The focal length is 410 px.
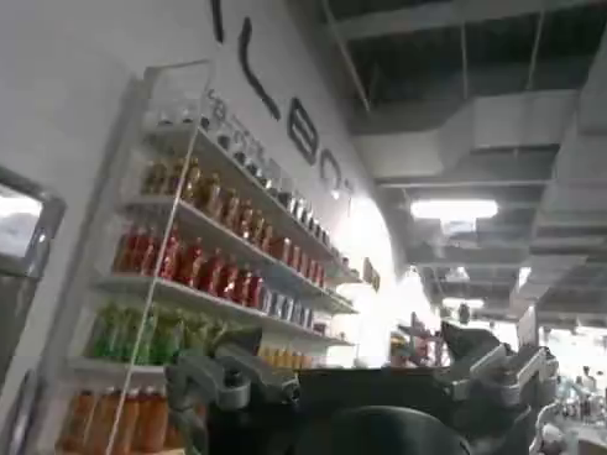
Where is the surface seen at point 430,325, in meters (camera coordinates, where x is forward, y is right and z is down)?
(8.030, 2.569, 1.978)

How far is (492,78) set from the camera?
14.286 ft

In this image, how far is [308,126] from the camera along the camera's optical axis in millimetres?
3735

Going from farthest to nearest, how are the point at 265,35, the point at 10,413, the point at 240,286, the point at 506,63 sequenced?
the point at 506,63, the point at 265,35, the point at 240,286, the point at 10,413

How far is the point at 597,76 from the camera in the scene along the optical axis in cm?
306.0

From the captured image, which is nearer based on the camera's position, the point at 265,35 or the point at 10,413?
the point at 10,413

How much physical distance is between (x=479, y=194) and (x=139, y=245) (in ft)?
19.096

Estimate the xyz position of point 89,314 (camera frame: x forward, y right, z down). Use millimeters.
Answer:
(1487, -748, 307)

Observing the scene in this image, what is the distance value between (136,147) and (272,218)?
88.6cm

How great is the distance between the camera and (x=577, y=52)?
3879 mm

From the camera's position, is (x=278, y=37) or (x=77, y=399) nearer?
(x=77, y=399)

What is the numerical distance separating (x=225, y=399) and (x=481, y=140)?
5606mm

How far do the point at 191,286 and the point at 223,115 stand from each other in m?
1.153

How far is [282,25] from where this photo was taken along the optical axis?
3.274 metres

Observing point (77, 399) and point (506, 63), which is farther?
point (506, 63)

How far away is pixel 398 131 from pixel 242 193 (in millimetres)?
3199

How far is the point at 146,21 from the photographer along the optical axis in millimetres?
1896

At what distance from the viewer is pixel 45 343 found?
1405 mm

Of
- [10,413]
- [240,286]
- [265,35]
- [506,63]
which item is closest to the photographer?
[10,413]

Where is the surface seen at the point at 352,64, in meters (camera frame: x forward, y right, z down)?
(4.228, 0.517, -1.675)

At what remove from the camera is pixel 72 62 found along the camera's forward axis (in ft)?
5.050

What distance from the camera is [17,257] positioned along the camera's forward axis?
1.907 feet

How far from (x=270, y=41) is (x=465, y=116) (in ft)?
8.595
